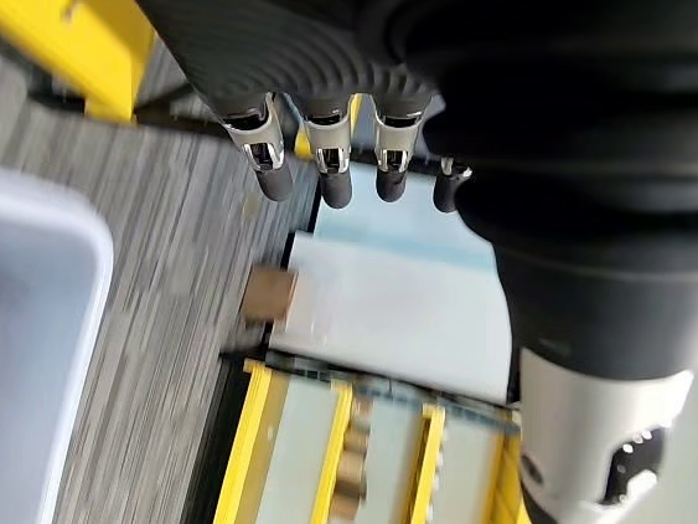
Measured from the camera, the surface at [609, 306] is 47 mm away.
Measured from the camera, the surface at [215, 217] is 970 mm away.
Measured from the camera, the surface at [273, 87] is 91 mm away.
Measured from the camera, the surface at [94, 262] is 229 mm away.
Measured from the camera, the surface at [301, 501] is 1341 mm away.
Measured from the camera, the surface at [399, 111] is 129 mm away.
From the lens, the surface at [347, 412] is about 1181 mm away.
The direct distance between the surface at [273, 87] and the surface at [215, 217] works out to 934 mm.
